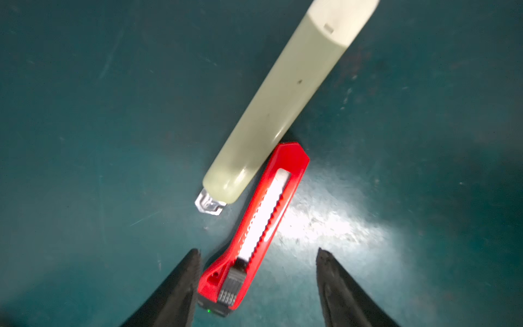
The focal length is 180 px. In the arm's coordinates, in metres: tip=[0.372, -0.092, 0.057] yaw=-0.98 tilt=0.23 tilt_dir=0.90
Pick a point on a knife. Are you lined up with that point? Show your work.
Knife: pixel (255, 226)
Where the gripper would land: (262, 221)
Error right in the image ≈ -0.006 m
Error up in the image ≈ -0.003 m
Image right, in the arm's axes = (cos(yaw), sin(yaw)) = (cos(-0.98), sin(-0.98)) = (0.557, -0.830)
Image up, in the arm's axes = (-sin(yaw), cos(yaw)) = (0.830, 0.557)
Move = error right × image right + error up × image up = -0.006 × (0.557, -0.830) + (-0.003) × (0.830, 0.557) = (-0.006, 0.003) m
New position = tip + move = (0.372, -0.092) + (-0.006, 0.003) = (0.366, -0.089) m
Length of the move = √((-0.006)² + 0.003²) = 0.007 m
Lined up (within 0.02 m)? 0.007 < 0.02, so yes
